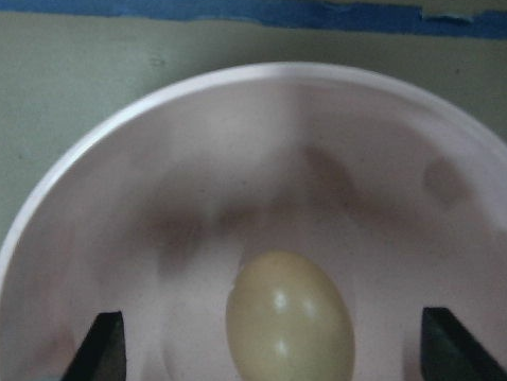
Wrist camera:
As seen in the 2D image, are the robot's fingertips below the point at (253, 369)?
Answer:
No.
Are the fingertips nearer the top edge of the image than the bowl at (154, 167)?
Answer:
No.
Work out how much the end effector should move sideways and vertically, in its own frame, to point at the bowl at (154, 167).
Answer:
The gripper should go 38 mm left and 50 mm up.
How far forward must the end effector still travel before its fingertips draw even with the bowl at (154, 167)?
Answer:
The bowl at (154, 167): 7 mm.
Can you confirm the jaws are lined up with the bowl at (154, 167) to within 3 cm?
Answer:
no
